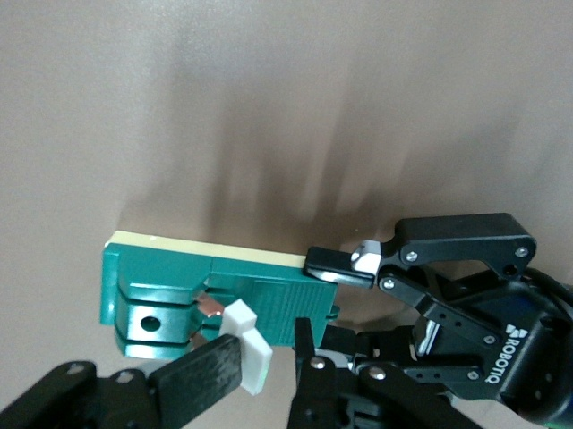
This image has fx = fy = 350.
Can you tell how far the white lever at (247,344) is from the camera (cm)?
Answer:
14.4 cm
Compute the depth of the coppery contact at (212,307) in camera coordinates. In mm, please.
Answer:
164 mm
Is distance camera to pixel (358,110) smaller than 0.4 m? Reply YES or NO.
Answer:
YES
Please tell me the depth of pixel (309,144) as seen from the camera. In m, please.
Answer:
0.180 m
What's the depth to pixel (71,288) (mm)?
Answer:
192 mm
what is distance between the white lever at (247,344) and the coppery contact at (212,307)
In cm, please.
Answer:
2.9 cm
